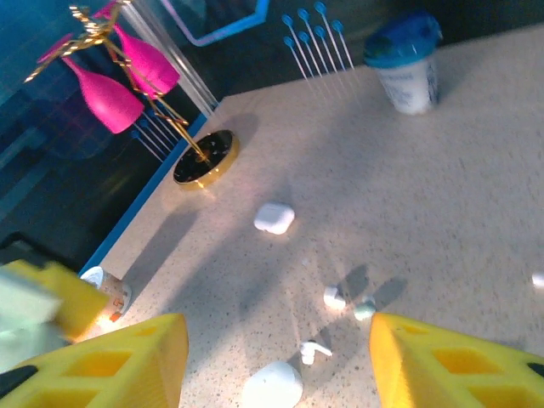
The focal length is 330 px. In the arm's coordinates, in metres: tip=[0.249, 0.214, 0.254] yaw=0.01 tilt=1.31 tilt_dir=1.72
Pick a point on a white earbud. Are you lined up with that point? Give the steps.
White earbud: at (308, 348)
Going straight down, the gripper lands: below the image
Error right in the image ≈ -0.081 m
Error up in the image ≈ 0.098 m
Image right, in the arm's axes = (cos(yaw), sin(yaw)) = (cos(0.01), sin(0.01)) = (1.000, 0.010)
Image up, in the arm's axes = (-sin(yaw), cos(yaw)) = (-0.010, 1.000)
Move = error right * image right + error up * image up = -0.081 * (1.000, 0.010) + 0.098 * (-0.010, 1.000) = (-0.082, 0.097) m
New position = tip + move = (0.249, 0.214) + (-0.082, 0.097) = (0.167, 0.311) m
Length of the move = sqrt((-0.082)^2 + 0.097^2) = 0.127 m
Lined up (within 0.02 m)? 0.127 >= 0.02, so no
